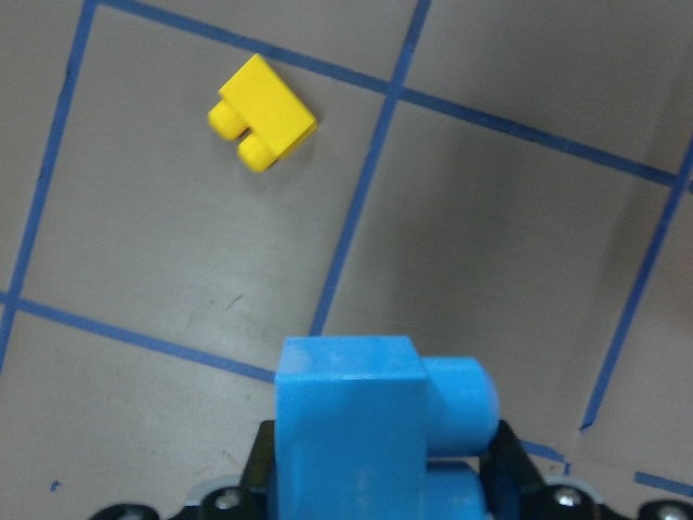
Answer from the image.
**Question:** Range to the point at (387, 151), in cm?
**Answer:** Somewhere near 39.0 cm.

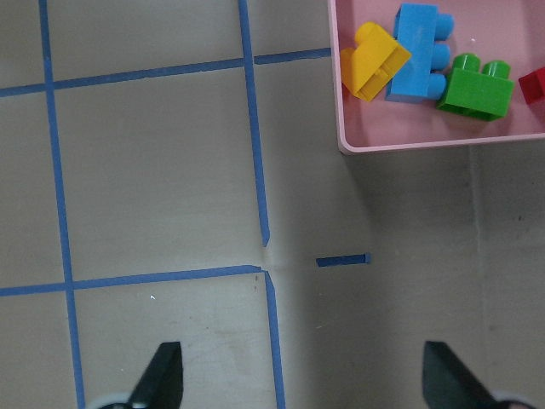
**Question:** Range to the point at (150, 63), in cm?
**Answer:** Somewhere near 46.1 cm.

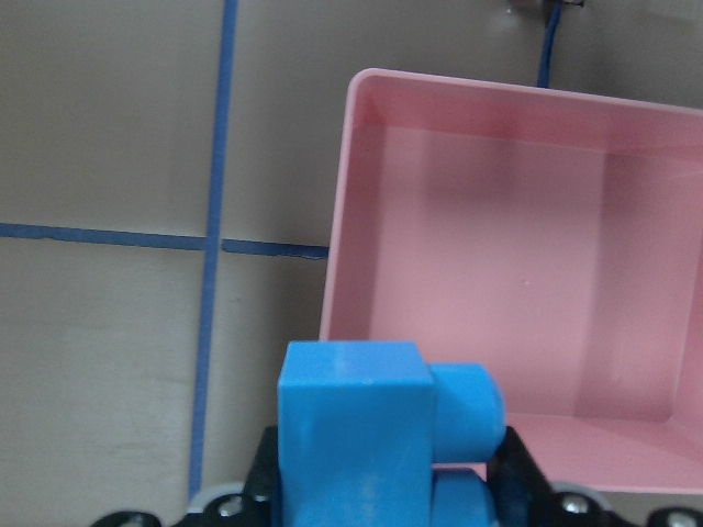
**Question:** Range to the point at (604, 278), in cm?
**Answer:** Somewhere near 38.5 cm.

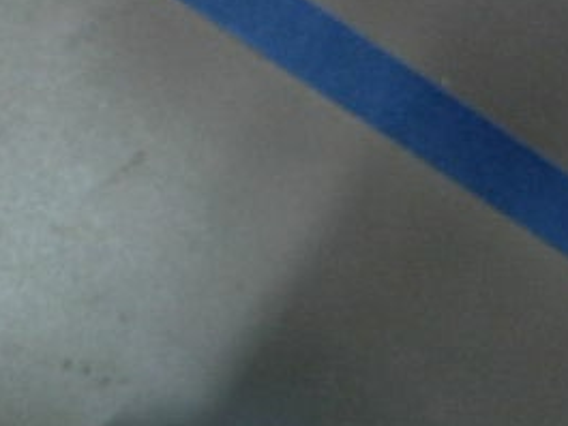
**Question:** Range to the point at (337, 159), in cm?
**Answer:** Somewhere near 14.6 cm.

